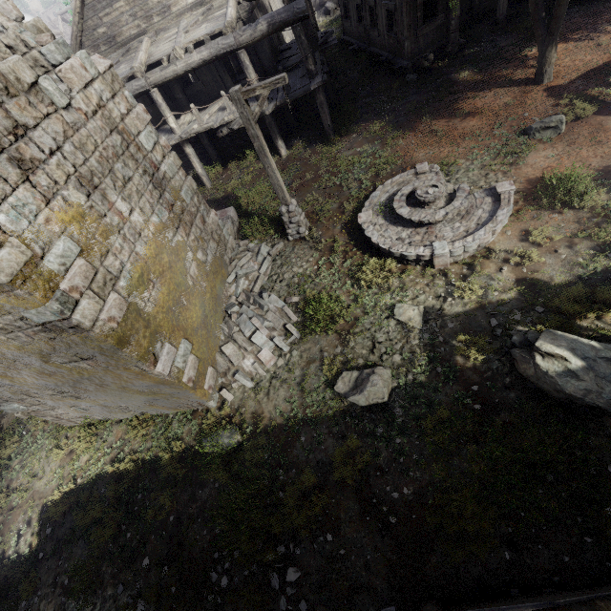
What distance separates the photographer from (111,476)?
845 centimetres

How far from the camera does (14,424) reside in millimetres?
11453

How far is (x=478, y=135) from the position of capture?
418 inches

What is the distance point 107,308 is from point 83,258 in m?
1.00

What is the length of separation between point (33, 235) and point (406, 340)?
7.59 meters

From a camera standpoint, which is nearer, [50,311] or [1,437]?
[50,311]

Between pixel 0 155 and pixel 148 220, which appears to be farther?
pixel 148 220

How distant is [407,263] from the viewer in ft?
28.6

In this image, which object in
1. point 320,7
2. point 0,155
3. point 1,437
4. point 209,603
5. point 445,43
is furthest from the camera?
point 320,7

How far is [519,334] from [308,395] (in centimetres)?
490

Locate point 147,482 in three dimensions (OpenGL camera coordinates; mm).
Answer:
(-4051, -4540, -7832)

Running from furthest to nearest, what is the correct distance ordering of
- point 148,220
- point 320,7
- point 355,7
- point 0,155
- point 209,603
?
point 320,7 > point 355,7 > point 148,220 > point 209,603 > point 0,155

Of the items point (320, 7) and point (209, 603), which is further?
point (320, 7)

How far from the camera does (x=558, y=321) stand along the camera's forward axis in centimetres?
650

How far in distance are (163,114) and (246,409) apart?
13411 millimetres

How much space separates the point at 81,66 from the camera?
638cm

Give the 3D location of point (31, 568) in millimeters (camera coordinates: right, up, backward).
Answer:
(-7065, -6770, -7863)

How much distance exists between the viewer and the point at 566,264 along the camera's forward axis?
7.11 metres

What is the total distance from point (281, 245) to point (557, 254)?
804 cm

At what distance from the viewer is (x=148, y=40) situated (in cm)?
1328

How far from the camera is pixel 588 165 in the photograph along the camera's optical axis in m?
8.34

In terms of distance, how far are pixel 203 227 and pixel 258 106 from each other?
3.80 m

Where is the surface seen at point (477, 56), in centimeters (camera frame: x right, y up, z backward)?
(764, 1103, -1355)
